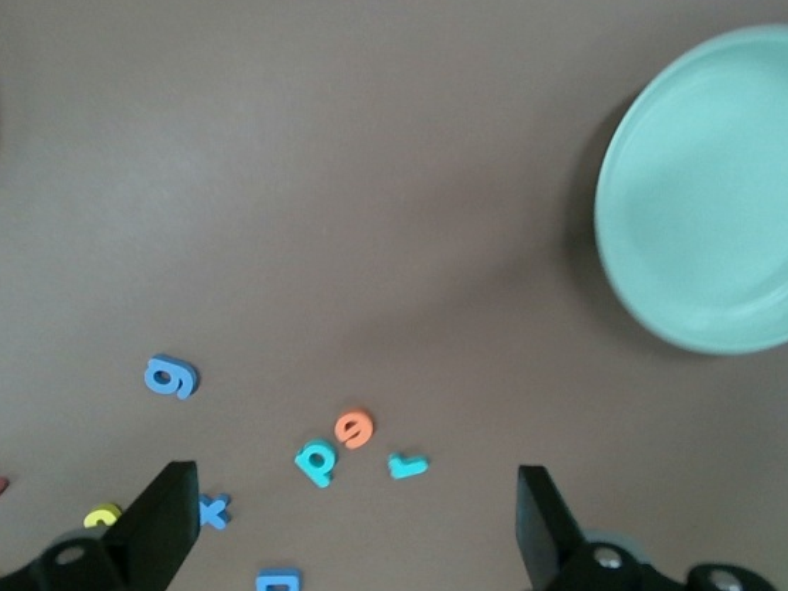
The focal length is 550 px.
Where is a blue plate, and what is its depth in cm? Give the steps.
Pixel: (722, 213)
Edge pixels: (722, 36), (722, 352)
Size in pixels = 352 - 36 = 316 px
Physical size: about 19.8 cm
Distance = focal length * physical size / size in pixels = 550 * 19.8 / 316 = 34.5 cm
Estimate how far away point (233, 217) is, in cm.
35.6
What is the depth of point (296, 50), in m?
0.33
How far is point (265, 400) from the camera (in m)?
0.39
